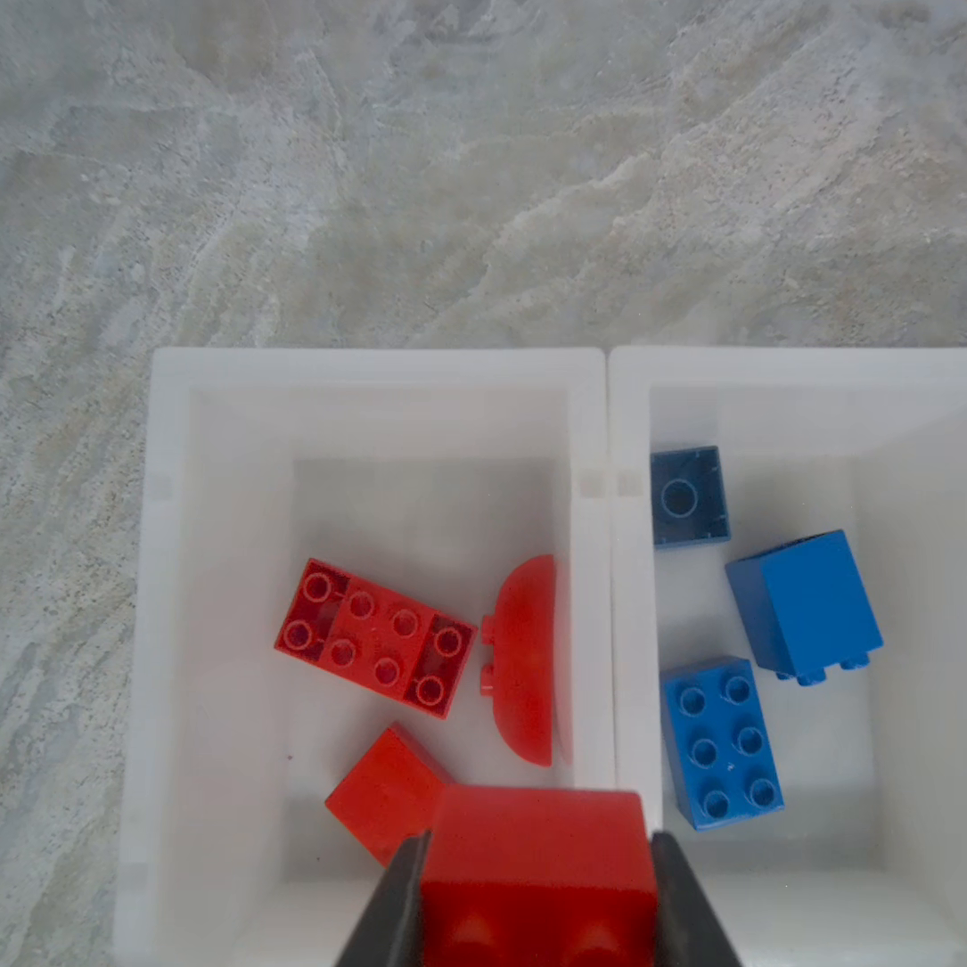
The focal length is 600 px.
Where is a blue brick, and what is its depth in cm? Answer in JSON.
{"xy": [715, 733], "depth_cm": 20.4}
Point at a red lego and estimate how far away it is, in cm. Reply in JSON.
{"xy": [536, 874], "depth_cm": 8.0}
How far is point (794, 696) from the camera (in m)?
0.226
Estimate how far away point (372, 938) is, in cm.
7.1
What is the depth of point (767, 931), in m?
0.184
